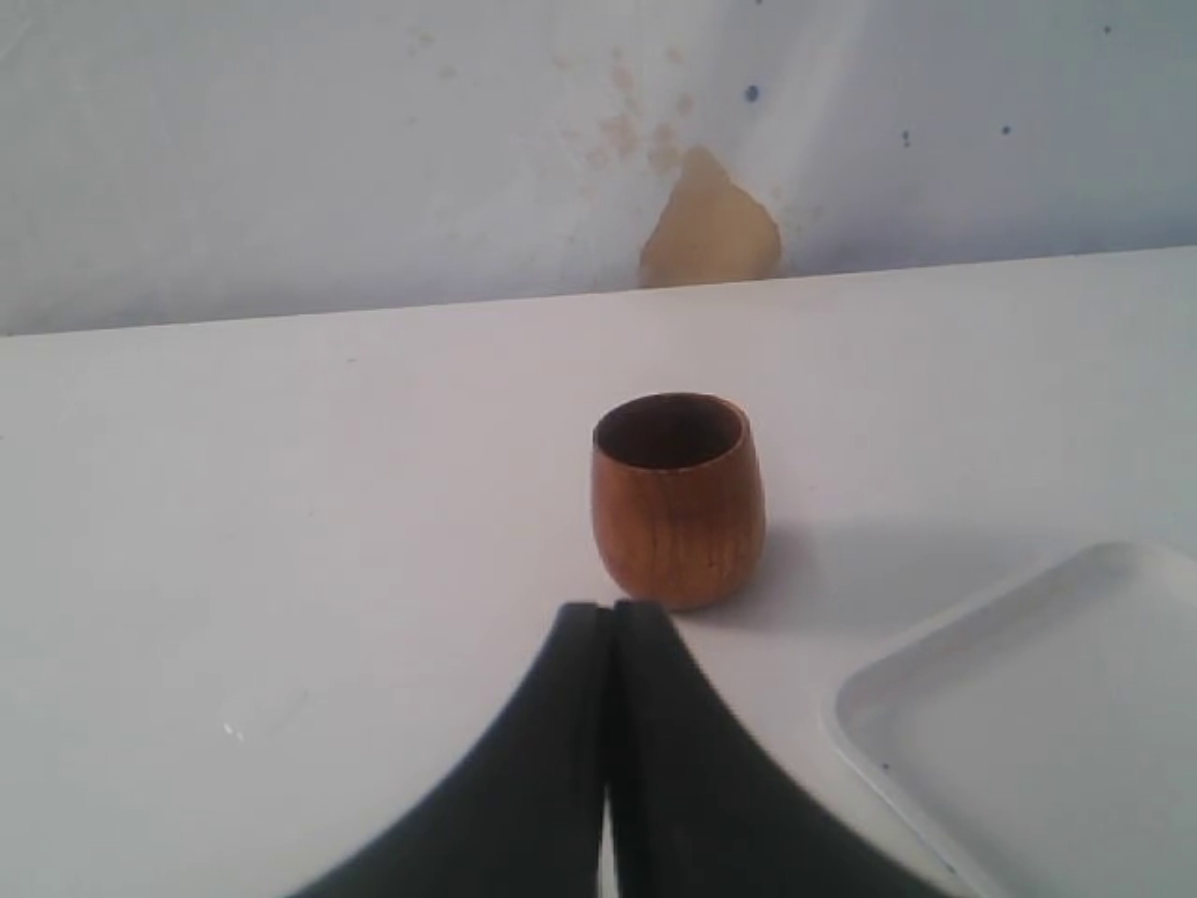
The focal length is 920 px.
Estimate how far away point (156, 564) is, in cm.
48.0
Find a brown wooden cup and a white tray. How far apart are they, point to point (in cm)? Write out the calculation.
Brown wooden cup: pixel (677, 494), depth ~ 35.9 cm
White tray: pixel (1048, 732), depth ~ 32.0 cm
Difference across the image ~ 14.6 cm
Depth difference = 35.9 - 32.0 = 3.9 cm
Distance = sqrt(difference across the image**2 + depth difference**2) = sqrt(14.6**2 + 3.9**2) = 15.1 cm
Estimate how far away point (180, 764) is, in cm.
36.1
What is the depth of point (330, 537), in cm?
48.2
